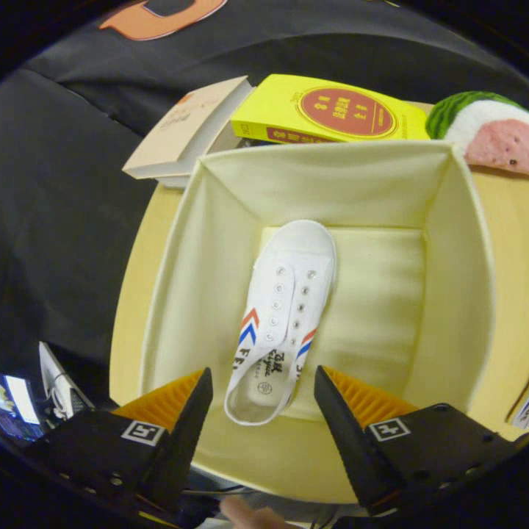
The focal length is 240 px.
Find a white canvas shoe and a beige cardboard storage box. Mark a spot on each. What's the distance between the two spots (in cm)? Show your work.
White canvas shoe: at (294, 265), depth ≈ 22.0 cm
Beige cardboard storage box: at (386, 192), depth ≈ 16.9 cm
Offset in the image plane ≈ 10.1 cm
Depth offset = 22.0 - 16.9 = 5.1 cm
Total distance = sqrt(offset in the image plane^2 + depth offset^2) = sqrt(10.1^2 + 5.1^2) = 11.3 cm
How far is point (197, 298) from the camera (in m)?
0.180
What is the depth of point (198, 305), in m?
0.182
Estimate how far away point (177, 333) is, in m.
0.163
